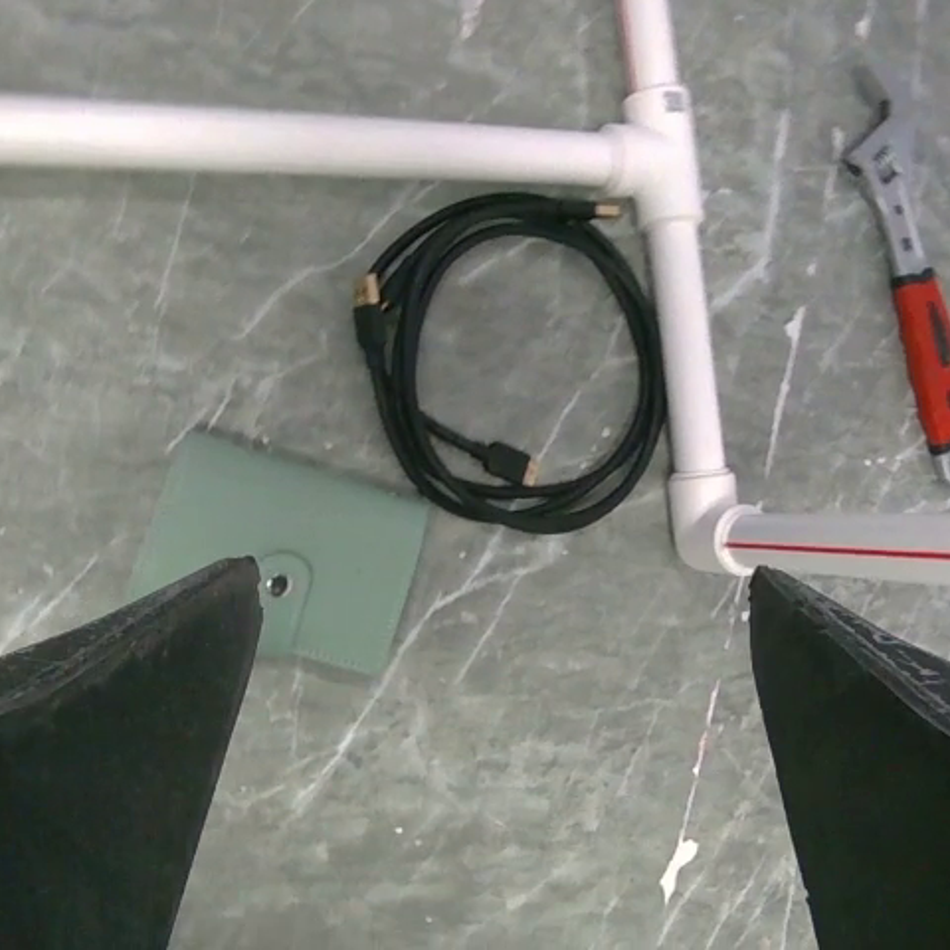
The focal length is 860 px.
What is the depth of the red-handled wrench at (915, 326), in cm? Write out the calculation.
Physical span ~ 25.5 cm
Opposite edges: (863, 67), (948, 484)
Span in the image = sqrt((948 - 863)**2 + (484 - 67)**2) = 426 px
Depth = focal length * physical span / span in the image = 860 * 25.5 / 426 = 51.5 cm
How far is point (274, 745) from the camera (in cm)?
36.1
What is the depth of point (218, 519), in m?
0.331
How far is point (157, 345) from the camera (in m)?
0.349
